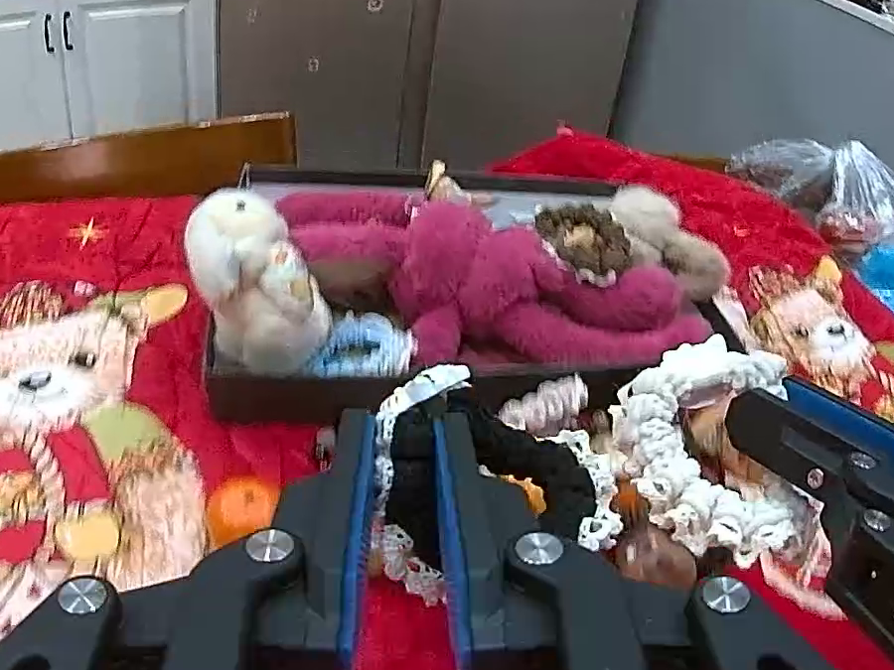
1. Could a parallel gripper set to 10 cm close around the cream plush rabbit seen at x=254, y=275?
yes
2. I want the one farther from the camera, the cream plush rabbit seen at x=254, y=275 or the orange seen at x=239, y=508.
The more distant is the cream plush rabbit.
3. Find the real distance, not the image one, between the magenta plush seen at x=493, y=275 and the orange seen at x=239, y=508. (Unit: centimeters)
I'd say 18.6 cm.
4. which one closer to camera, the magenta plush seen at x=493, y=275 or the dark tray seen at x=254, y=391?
That's the dark tray.
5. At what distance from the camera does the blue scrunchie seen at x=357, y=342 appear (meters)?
It's about 0.340 m away.
